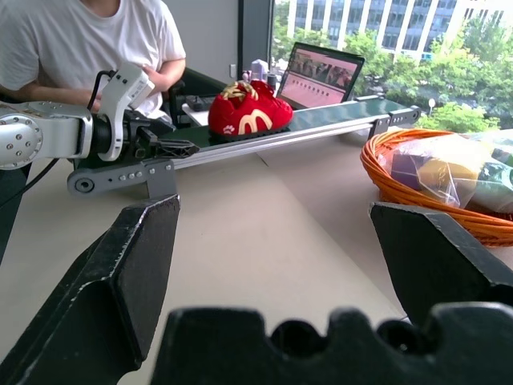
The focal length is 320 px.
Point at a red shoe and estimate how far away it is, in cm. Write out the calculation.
Position in the image: (246, 111)
Edge pixels: (209, 117), (285, 102)
Size in pixels = sqrt((285 - 209)^2 + (117 - 102)^2) = 77 px
Actual size ≈ 12.8 cm
Depth = focal length * actual size / size in pixels = 320 * 12.8 / 77 = 53.2 cm
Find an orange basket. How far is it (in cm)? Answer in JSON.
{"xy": [492, 232], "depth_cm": 30.3}
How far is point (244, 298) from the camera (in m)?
0.332
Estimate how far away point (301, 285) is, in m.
0.347
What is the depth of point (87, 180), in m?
0.384
